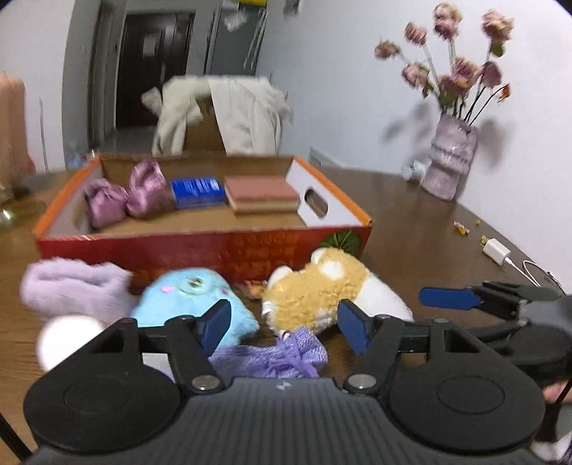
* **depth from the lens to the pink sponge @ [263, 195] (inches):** 14.6
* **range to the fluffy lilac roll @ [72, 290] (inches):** 5.7
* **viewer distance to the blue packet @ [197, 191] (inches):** 14.3
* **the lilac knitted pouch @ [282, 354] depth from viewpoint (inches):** 6.1
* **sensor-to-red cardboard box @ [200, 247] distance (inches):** 8.3
